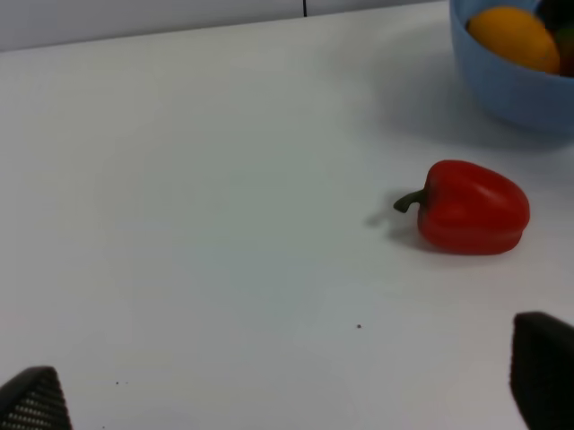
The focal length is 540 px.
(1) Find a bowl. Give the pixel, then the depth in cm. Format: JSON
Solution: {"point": [511, 85], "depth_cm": 46.2}
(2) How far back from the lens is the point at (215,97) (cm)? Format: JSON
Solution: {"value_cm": 60.8}
